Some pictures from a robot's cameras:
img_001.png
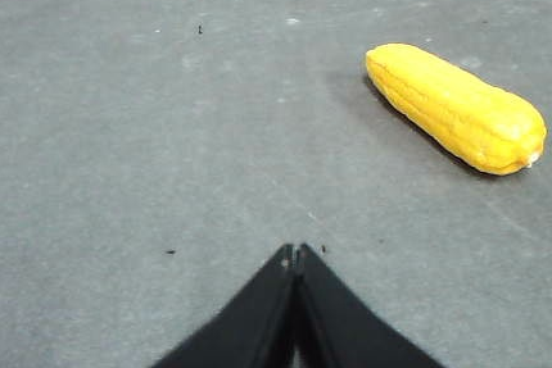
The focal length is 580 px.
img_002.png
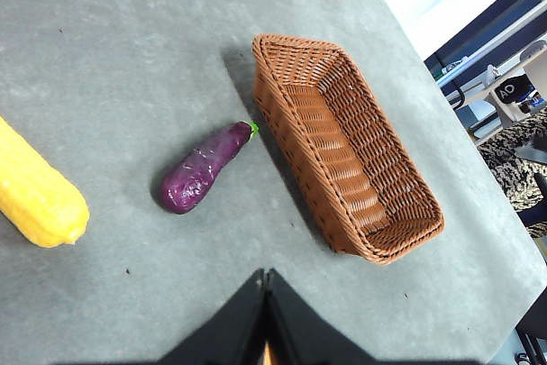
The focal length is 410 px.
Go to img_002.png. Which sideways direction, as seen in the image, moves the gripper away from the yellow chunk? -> Right
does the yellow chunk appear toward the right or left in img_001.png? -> Right
